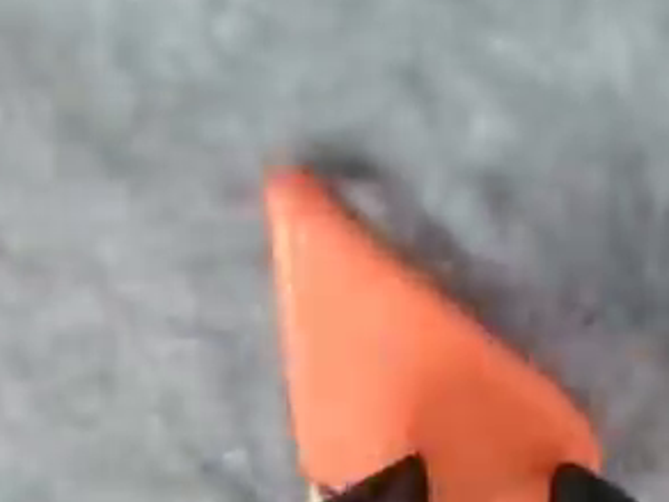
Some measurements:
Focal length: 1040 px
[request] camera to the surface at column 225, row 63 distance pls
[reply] 11.6 cm
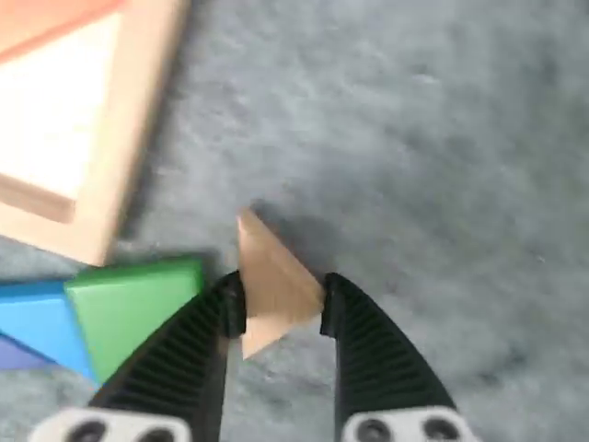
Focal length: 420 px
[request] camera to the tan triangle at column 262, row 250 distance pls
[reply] 10.9 cm
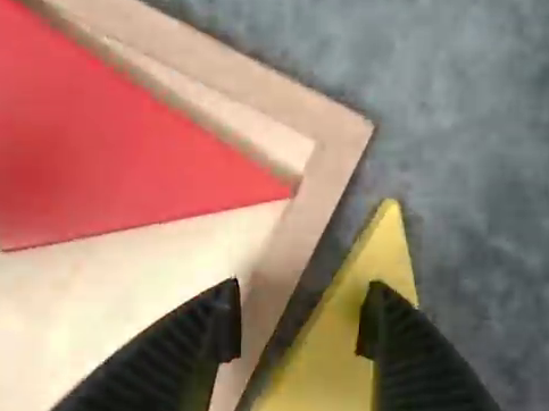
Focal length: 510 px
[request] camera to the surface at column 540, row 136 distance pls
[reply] 13.1 cm
